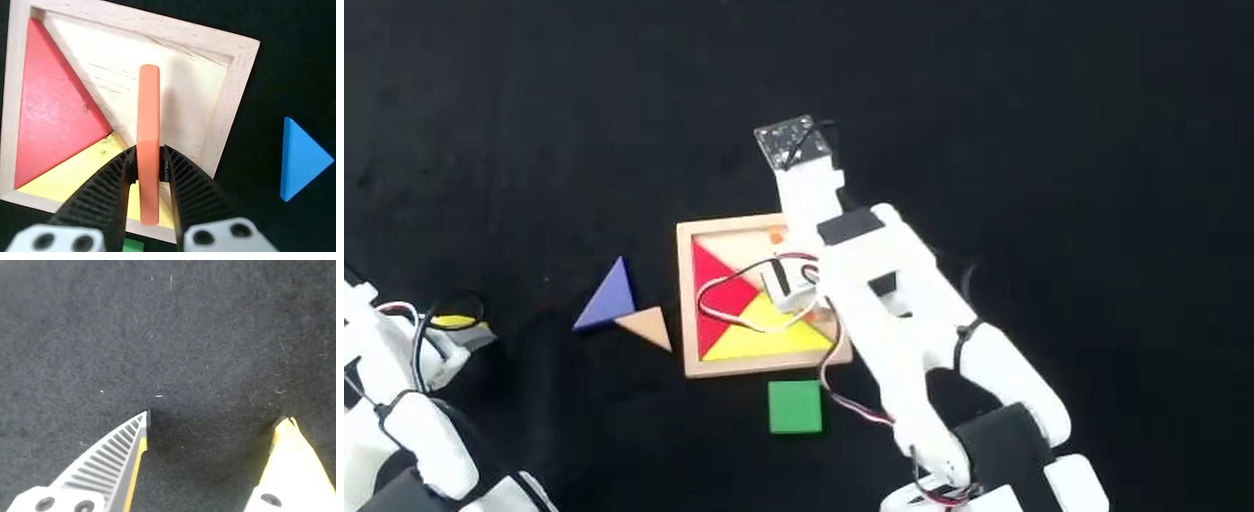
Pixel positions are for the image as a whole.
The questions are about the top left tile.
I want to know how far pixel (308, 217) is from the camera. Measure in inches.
Roughly 5.6 inches from the viewpoint.

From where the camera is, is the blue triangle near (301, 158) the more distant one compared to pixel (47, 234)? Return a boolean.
True

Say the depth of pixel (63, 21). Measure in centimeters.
12.2 centimeters or so.

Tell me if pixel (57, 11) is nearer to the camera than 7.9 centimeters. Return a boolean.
False

